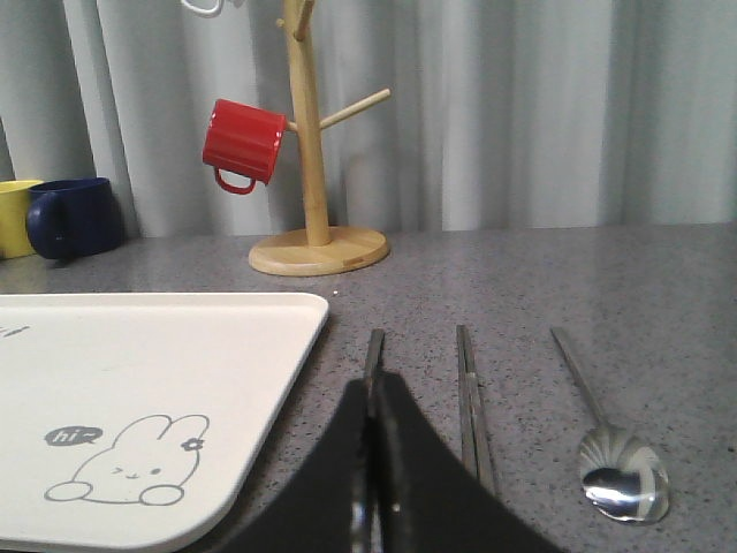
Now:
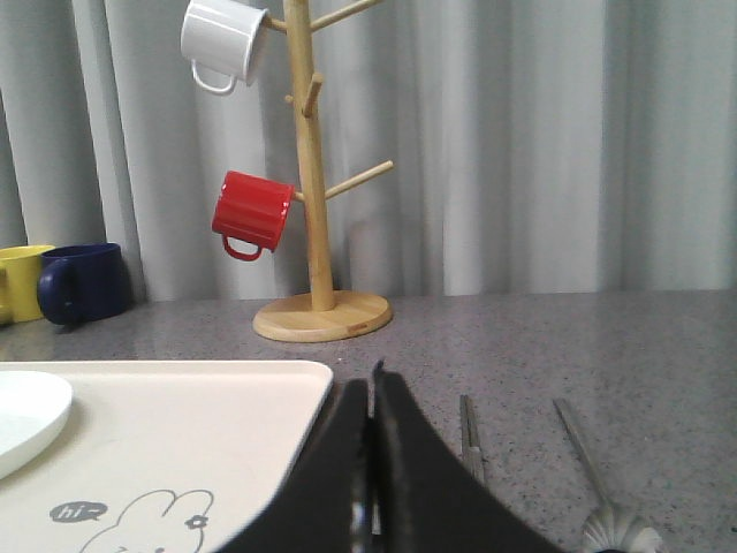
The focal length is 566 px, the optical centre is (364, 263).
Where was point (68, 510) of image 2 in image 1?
[63, 435]
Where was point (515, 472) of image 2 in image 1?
[511, 397]
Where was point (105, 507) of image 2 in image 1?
[100, 431]
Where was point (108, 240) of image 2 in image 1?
[98, 174]
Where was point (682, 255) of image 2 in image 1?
[685, 188]
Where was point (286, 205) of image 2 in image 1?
[278, 136]
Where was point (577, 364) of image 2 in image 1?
[575, 295]
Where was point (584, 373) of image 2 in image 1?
[582, 304]
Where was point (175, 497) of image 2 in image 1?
[171, 421]
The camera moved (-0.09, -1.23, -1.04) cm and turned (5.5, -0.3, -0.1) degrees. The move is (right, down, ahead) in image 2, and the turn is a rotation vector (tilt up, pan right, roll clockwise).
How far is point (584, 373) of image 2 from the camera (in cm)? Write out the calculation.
In image 1: (582, 304)
Lens distortion: small
With the camera's turn undone = (582, 304) rotated by (-5.5, 0.3, 0.1) degrees = (588, 360)
Disparity in y = 360 - 373 = -13 px
Pixels from centre = 360 - 263 = 97 px
Depth = (focal length × move down - pixels from centre × move ahead) / disparity = (566 × (-1.23) - 97 × (-1.04)) / (-13) = (-696.18 - (-100.88)) / (-13) = -595.3 / (-13) = 45.8 cm
